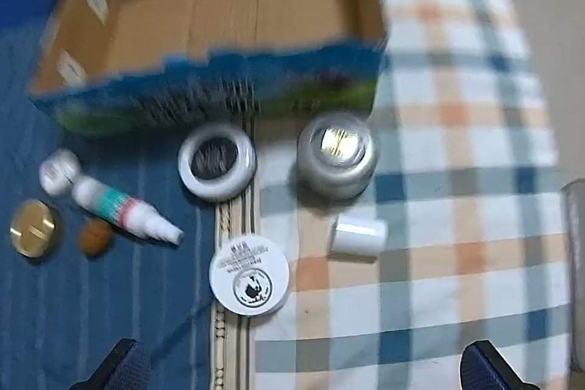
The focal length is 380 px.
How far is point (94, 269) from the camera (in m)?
0.344
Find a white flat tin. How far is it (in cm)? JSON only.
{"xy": [249, 283], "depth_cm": 29.6}
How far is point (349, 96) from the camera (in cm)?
32.9
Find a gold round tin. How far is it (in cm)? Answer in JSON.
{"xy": [33, 219], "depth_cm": 33.9}
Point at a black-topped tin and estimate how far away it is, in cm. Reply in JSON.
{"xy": [217, 161], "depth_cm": 33.2}
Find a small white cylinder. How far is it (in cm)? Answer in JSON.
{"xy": [359, 237], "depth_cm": 31.1}
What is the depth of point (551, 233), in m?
0.318
